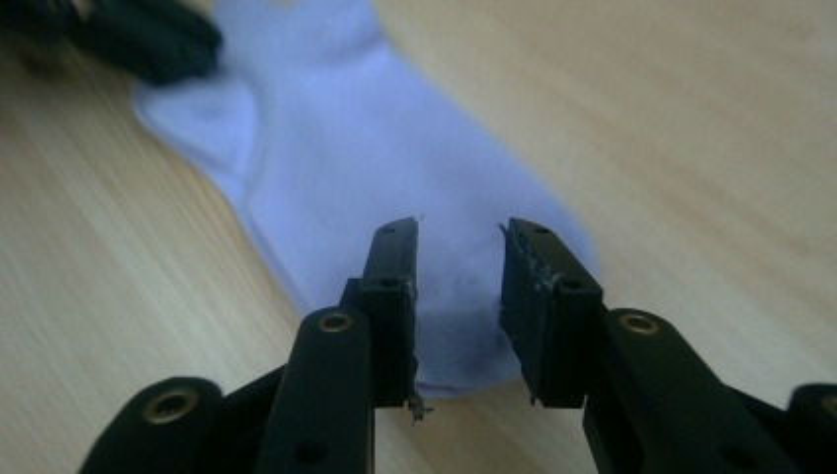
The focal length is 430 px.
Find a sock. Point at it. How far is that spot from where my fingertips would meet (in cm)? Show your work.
Where the fingertips would meet: pixel (451, 261), depth ≈ 11.2 cm
Sock: pixel (336, 149), depth ≈ 16.2 cm
Ahead = object depth − fingertip depth = 16.2 − 11.2 = 5.0 cm
Right of the fingertips ≈ -3.9 cm
Down from the fingertips ≈ -3.9 cm
Distance = √(ahead² + right² + down²) = √(5.0² + (-3.9)² + (-3.9)²) = 7.4 cm
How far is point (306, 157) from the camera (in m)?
0.16
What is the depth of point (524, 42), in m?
0.18
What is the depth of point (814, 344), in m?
0.14
